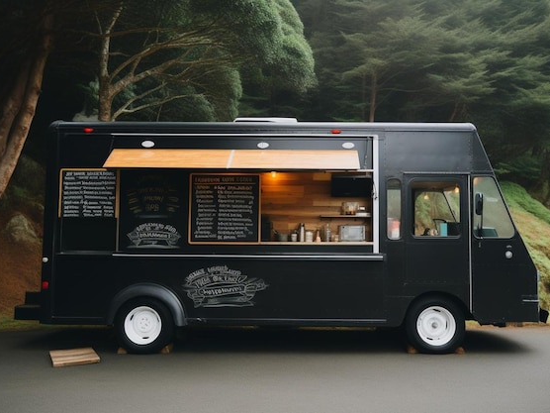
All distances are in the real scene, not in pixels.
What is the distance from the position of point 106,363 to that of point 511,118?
1899 centimetres

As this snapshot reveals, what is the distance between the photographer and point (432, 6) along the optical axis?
80.9ft

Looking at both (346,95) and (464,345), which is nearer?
(464,345)

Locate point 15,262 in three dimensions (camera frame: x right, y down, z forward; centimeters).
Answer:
(-661, 144, 1480)

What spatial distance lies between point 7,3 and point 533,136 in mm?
18103

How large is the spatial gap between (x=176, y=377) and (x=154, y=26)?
9.79 m

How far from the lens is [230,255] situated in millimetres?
8343

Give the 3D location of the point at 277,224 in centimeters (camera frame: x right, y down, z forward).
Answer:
(4, 27, 883)

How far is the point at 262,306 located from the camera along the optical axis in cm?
832

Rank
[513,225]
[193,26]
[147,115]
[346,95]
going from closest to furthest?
1. [513,225]
2. [193,26]
3. [147,115]
4. [346,95]

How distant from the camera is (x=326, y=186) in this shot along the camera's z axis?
8.84m

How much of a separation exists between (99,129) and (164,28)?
6325 millimetres

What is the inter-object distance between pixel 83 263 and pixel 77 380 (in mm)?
1987

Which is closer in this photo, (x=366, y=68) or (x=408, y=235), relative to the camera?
(x=408, y=235)

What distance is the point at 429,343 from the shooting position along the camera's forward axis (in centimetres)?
835

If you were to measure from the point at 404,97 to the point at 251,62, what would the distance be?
1106 centimetres

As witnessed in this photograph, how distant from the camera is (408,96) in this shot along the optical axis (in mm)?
24101

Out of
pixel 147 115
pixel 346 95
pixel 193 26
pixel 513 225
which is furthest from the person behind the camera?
pixel 346 95

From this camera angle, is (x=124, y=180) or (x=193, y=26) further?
(x=193, y=26)

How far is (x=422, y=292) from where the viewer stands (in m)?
8.25

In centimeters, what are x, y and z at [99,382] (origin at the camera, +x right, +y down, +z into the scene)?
(-206, 207, 682)

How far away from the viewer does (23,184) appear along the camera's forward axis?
17799mm

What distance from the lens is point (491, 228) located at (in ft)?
27.4
